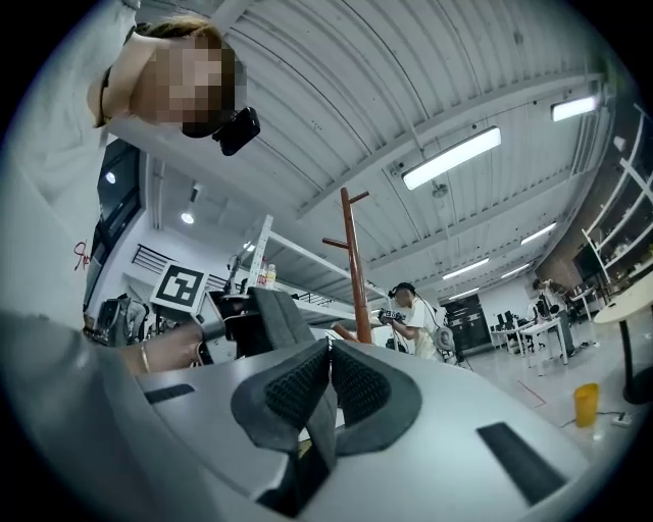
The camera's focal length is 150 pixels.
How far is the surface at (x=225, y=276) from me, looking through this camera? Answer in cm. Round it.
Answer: Approximately 501 centimetres
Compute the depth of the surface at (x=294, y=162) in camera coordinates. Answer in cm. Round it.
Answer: Approximately 153 centimetres
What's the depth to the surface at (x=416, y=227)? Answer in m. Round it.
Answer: Approximately 2.41 metres
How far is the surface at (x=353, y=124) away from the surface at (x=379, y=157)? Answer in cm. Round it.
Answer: Approximately 42 centimetres
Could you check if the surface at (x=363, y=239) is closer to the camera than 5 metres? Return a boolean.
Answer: True
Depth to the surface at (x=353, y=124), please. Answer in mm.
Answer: Approximately 1212 millimetres
